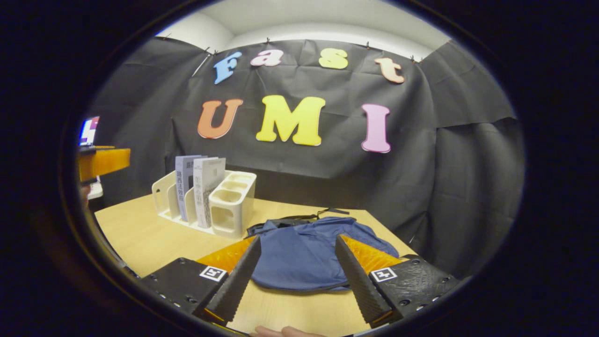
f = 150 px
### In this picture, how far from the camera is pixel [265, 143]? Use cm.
approximately 78.0 cm

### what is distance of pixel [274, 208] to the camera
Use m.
approximately 0.694 m

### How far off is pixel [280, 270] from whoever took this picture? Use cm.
approximately 25.1 cm

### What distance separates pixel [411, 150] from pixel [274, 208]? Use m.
approximately 0.840 m

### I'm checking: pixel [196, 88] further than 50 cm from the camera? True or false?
true

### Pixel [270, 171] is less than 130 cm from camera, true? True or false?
true

